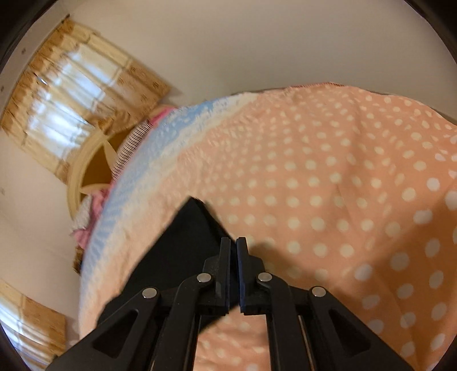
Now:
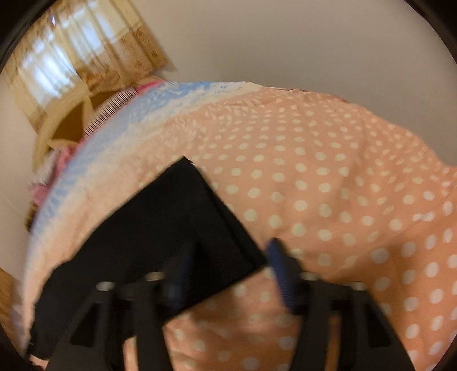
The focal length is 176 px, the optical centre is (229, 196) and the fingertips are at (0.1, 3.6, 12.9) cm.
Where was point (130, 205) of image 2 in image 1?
[160, 243]
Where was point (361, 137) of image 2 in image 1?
[352, 128]
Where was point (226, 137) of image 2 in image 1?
[226, 165]
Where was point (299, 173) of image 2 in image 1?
[290, 189]
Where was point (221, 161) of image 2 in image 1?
[222, 192]
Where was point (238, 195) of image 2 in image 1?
[237, 224]
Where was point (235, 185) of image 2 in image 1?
[234, 215]
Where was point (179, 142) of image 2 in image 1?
[190, 176]
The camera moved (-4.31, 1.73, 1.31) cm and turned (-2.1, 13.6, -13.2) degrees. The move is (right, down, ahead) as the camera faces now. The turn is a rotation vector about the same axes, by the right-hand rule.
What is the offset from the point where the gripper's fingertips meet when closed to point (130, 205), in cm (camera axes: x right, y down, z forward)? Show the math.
Same point in image 1: (160, 243)
Lens distortion: large, but it has little effect on this depth
Corrected for the turn = (160, 243) rotated by (2.1, -13.6, 13.2) degrees = (97, 218)
Disparity in x = 97 − 130 = -33 px
Pixels from centre = 97 − 229 = -132 px
Depth = (focal length × move right − pixels from centre × move ahead) ÷ disparity = (176 × (-4.31) − (-132) × 1.31) ÷ (-33) = (-758.56 − (-172.92)) ÷ (-33) = -585.64 ÷ (-33) = 17.7 cm
Right of the camera ≈ -11.3 cm
Down from the camera ≈ 1.0 cm
Offset = (right, down, depth) − fingertips = (-11.3, 1.0, 17.7) − (0.1, 3.6, 12.9) = (-11.4, -2.6, 4.8) cm
Would closing now pinch that exact spot? no
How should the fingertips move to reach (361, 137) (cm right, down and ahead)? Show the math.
Same point in image 1: (352, 128)
Lens distortion: too large to triangulate
Depth by eye ≈ 15.4 cm
Right of the camera ≈ 15.3 cm
Down from the camera ≈ -6.9 cm
Offset = (right, down, depth) − fingertips = (15.3, -6.9, 15.4) − (0.1, 3.6, 12.9) = (15.2, -10.5, 2.5) cm
Would closing now pinch that exact spot? no
